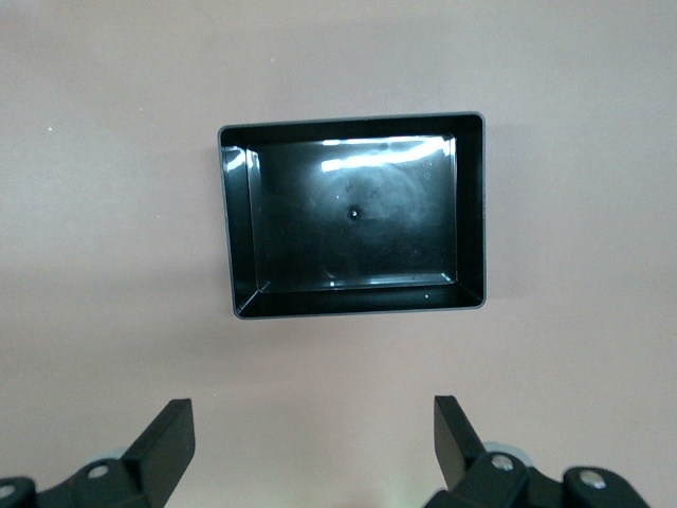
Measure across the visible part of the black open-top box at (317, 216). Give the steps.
True size ≈ 32.5 cm
Edges: (226, 221), (483, 209)
Size in pixels = sqrt((483 - 226)^2 + (221 - 209)^2) = 257 px
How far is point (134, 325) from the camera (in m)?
0.64
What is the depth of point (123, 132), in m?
0.59
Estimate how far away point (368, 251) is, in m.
0.61
